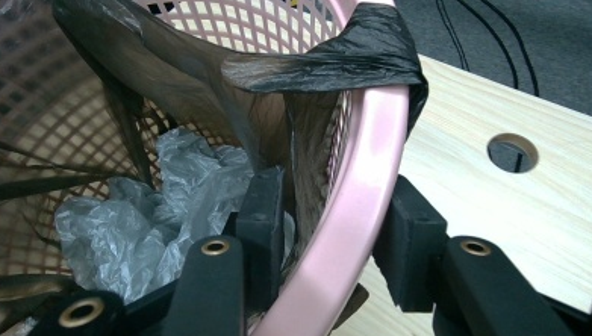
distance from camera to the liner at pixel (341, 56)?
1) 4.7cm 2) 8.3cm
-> 2
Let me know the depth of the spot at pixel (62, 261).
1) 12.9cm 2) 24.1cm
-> 2
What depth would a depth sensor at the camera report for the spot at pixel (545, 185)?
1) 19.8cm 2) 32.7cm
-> 2
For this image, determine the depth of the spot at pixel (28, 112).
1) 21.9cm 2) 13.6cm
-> 1
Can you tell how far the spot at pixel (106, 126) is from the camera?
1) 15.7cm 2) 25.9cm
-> 2
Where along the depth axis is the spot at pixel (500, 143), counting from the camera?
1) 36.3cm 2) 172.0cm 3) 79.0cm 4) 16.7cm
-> 1
